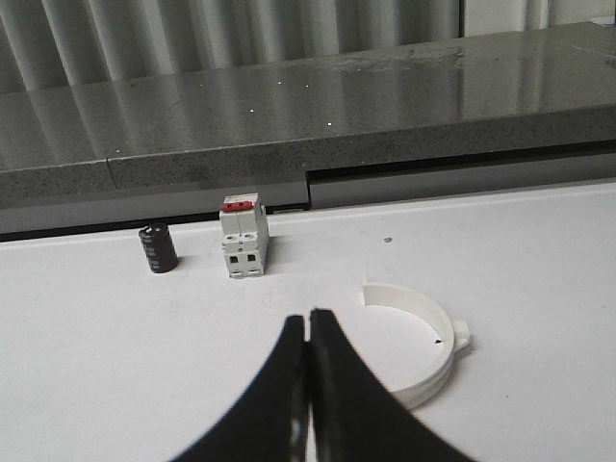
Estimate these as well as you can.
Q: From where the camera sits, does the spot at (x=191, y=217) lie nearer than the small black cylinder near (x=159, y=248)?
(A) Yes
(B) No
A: B
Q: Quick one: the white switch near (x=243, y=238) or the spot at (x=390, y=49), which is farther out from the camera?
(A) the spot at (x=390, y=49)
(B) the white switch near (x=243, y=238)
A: A
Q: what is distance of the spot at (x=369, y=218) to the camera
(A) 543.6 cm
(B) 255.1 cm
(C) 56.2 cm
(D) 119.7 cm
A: C
